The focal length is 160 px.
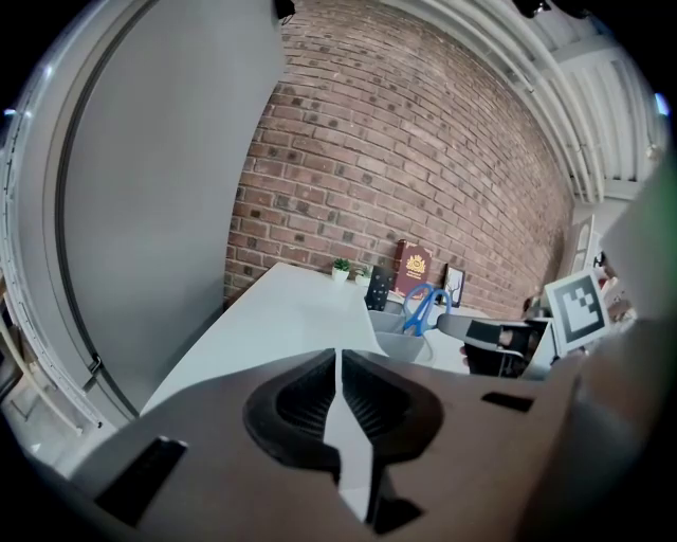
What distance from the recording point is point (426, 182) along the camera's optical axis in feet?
1.933

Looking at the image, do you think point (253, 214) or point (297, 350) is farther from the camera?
point (253, 214)

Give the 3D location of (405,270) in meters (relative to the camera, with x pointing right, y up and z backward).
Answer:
(0.272, 0.002, -0.610)

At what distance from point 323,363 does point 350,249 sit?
574 mm

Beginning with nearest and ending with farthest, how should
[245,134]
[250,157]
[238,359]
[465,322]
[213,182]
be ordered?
[465,322] < [238,359] < [213,182] < [245,134] < [250,157]

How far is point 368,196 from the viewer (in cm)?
58.4

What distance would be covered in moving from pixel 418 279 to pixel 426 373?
25.01 inches

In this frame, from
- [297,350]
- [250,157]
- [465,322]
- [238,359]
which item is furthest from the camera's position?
[250,157]

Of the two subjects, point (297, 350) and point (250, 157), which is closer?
point (297, 350)

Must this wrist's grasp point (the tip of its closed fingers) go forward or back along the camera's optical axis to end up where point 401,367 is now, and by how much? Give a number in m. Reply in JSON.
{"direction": "back", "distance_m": 0.036}

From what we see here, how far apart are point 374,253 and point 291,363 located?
616 millimetres

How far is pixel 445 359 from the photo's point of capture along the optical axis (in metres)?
0.300

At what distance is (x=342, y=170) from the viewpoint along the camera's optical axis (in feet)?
1.787

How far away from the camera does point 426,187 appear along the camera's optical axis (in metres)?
0.596

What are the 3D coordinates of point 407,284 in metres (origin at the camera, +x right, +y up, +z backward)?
(0.285, -0.054, -0.618)

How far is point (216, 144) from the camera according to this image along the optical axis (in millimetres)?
269

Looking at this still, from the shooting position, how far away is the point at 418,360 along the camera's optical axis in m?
0.198

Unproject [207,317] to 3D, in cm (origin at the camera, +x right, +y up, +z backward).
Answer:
(-44.9, -15.9, -45.2)

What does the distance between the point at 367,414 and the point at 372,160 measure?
27.86 inches

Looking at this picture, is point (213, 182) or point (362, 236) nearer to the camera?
point (213, 182)

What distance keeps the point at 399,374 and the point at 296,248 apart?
594 millimetres

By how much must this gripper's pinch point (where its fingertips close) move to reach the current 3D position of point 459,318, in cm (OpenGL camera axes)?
(13.3, -0.1, -4.5)

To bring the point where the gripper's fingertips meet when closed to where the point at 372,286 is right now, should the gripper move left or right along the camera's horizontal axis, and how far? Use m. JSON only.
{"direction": "right", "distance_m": 0.045}

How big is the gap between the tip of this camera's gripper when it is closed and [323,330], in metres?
0.204

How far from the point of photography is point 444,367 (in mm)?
271

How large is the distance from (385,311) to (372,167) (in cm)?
55.6

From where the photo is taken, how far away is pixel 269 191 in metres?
0.535
